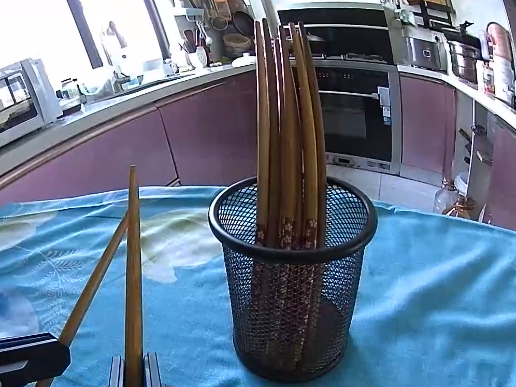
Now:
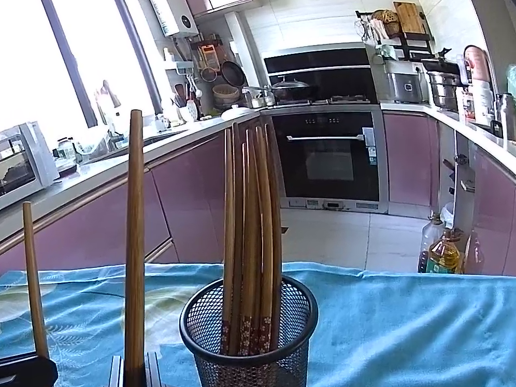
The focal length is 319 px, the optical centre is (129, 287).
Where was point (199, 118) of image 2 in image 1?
[208, 64]
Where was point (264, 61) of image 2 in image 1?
[278, 13]
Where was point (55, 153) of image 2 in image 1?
[58, 93]
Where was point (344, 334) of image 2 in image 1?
[381, 266]
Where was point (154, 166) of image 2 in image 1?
[162, 105]
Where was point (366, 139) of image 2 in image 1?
[380, 98]
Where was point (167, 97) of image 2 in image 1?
[175, 42]
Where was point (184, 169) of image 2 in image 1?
[193, 111]
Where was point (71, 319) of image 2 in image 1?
[72, 244]
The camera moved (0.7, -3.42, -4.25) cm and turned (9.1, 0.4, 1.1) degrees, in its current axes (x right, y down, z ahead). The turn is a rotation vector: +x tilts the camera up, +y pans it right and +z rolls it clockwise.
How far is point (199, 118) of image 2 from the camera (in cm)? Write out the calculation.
Match in image 1: (208, 64)
Lens distortion: too large to triangulate
Depth: about 213.2 cm
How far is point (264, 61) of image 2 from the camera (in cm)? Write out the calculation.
Match in image 1: (278, 13)
Lens distortion: too large to triangulate
Depth: about 194.9 cm
